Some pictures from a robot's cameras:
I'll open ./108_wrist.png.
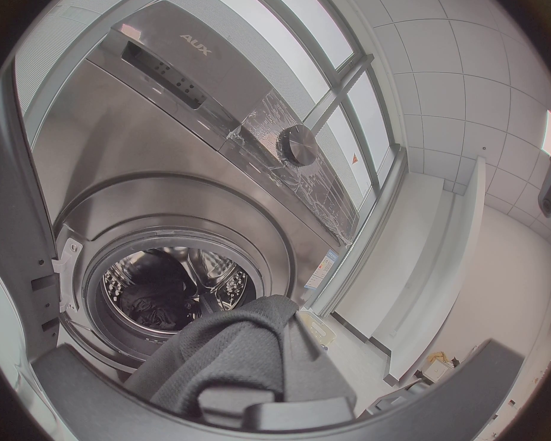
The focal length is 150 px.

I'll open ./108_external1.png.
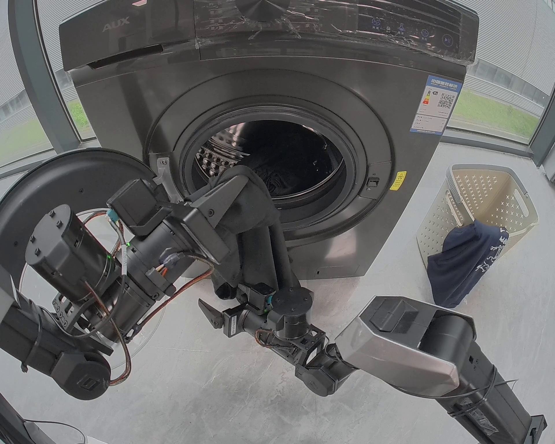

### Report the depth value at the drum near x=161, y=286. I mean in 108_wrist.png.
About 16.5 in

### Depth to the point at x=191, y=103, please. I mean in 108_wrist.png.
About 4.9 in

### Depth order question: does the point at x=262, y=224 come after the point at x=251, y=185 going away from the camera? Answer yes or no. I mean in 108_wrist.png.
Yes

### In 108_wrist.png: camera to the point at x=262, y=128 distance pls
About 6.6 in

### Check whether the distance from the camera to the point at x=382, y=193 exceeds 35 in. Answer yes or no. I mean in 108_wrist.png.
Yes

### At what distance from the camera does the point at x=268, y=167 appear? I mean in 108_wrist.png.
About 7.6 in

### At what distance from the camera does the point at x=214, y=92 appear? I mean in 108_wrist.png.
About 4.9 in

